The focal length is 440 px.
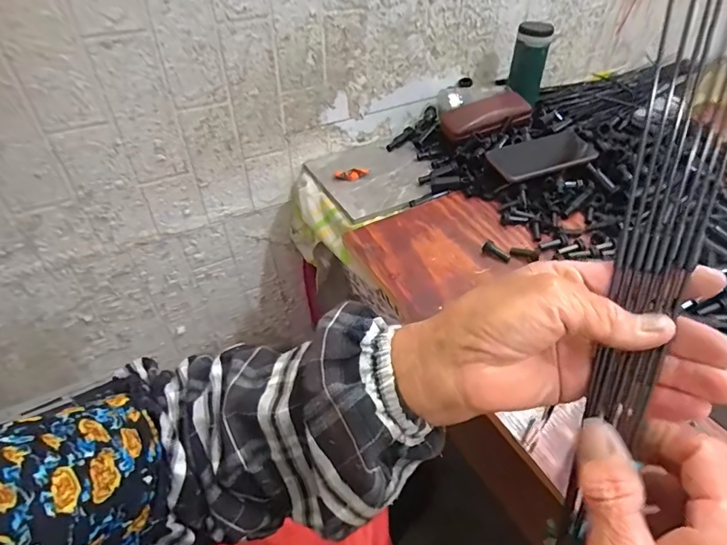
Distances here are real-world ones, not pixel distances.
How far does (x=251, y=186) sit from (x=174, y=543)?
0.593m

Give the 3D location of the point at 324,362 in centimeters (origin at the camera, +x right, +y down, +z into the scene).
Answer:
(-2.1, 4.8, 24.2)

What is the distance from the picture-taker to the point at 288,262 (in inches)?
37.00

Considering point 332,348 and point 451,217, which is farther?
point 451,217

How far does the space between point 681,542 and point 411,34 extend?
78.2 centimetres

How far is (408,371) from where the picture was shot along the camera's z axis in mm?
232

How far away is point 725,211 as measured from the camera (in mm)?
576

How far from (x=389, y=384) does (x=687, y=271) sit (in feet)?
0.529

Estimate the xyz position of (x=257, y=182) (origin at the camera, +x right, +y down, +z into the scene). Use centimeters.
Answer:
(-18.4, -15.9, 78.3)

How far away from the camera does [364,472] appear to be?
8.87 inches

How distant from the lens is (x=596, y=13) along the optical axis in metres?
0.944

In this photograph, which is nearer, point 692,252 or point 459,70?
point 692,252

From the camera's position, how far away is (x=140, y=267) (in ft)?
2.533

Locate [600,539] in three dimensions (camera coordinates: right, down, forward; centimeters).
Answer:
(9.8, 11.0, 17.8)

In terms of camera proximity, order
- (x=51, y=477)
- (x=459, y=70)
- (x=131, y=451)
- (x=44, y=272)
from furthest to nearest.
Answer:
(x=459, y=70), (x=44, y=272), (x=131, y=451), (x=51, y=477)

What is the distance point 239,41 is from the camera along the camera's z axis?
2.078 ft

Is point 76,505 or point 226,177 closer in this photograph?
point 76,505

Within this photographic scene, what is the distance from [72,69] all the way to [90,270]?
31.2 centimetres

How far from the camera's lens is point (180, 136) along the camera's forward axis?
26.36 inches

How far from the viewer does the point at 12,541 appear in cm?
18.5

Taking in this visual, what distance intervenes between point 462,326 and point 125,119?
59.6cm

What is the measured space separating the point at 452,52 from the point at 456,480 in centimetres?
77.2

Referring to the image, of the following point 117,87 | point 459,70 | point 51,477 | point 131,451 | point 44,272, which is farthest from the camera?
point 459,70
